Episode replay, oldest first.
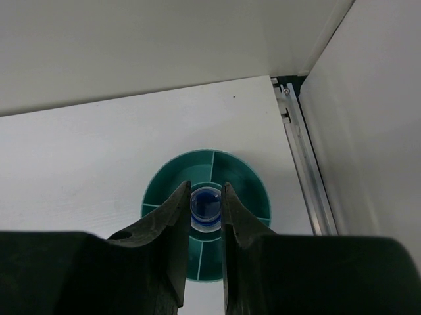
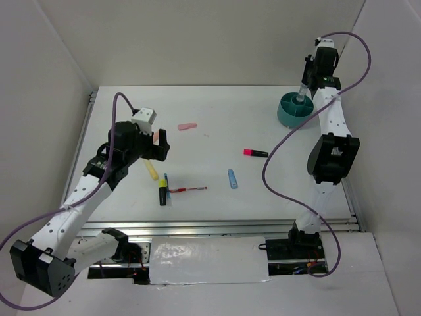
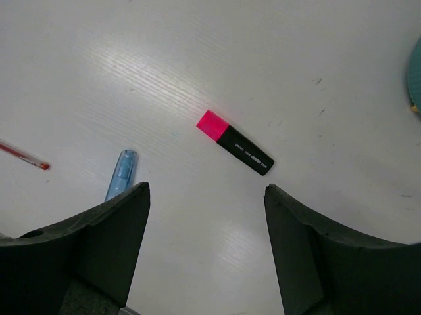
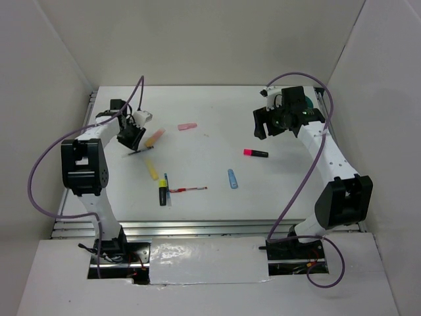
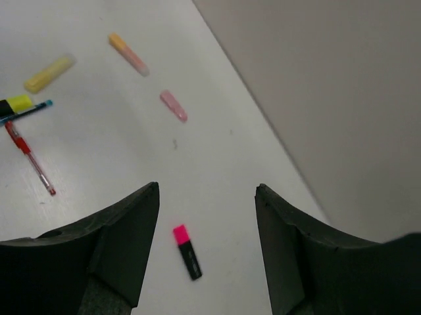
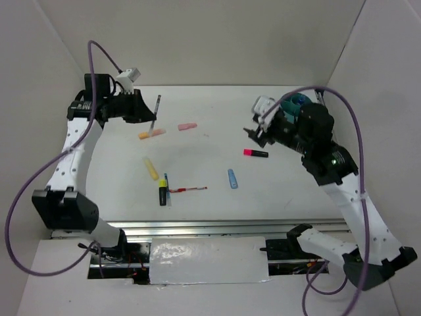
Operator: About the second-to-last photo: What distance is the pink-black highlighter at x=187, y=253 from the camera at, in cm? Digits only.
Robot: 49.4
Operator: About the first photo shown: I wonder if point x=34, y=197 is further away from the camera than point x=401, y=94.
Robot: Yes
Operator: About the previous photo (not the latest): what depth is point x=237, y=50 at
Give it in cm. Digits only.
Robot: 75.6
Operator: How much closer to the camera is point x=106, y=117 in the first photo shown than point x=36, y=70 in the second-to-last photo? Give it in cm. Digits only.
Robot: 8.4
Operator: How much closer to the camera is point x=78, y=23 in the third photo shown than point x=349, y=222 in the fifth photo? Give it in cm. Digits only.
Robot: 35.7
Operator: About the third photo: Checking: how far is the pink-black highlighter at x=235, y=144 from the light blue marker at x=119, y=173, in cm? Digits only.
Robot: 15.5
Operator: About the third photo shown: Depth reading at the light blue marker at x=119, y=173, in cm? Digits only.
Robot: 33.6
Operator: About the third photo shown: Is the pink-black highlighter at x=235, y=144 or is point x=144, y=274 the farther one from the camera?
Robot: point x=144, y=274
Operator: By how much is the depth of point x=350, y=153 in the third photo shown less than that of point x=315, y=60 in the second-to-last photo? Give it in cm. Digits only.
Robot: 27.8
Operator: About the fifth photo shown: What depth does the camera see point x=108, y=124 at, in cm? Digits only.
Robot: 52.9
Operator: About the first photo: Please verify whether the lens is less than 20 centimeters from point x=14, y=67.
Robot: No
